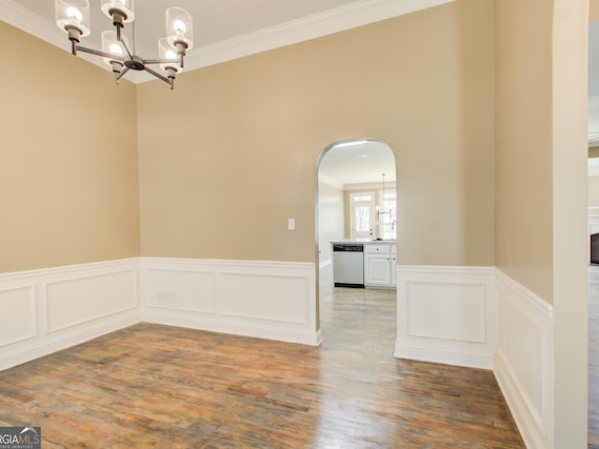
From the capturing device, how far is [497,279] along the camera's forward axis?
2400 millimetres

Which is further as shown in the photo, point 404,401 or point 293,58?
point 293,58

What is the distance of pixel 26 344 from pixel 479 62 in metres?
5.01

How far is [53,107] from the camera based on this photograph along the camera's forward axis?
10.6 feet

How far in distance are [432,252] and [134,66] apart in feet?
9.27

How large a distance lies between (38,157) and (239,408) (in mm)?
3180

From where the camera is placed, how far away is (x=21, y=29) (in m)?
2.95

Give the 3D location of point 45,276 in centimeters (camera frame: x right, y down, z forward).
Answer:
(-263, 54, 314)

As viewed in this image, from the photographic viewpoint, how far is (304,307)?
3178 mm

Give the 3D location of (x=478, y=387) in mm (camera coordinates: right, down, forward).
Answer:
(1394, 1267, 2214)

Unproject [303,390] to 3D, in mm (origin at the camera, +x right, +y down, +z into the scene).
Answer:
(38, 1292, 2268)

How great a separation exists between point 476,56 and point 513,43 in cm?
65

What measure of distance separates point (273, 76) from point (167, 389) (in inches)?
126

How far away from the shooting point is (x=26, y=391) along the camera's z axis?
240 centimetres

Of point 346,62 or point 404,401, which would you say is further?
point 346,62

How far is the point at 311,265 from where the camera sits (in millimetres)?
3152

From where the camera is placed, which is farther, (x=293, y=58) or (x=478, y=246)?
(x=293, y=58)

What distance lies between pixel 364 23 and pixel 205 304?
3593mm

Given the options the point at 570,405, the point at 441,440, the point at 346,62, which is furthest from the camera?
the point at 346,62

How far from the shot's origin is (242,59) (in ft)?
11.3

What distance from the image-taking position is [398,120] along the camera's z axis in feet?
9.10

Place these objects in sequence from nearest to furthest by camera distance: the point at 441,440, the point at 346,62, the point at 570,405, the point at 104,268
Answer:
the point at 570,405 < the point at 441,440 < the point at 346,62 < the point at 104,268

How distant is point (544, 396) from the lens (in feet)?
4.66
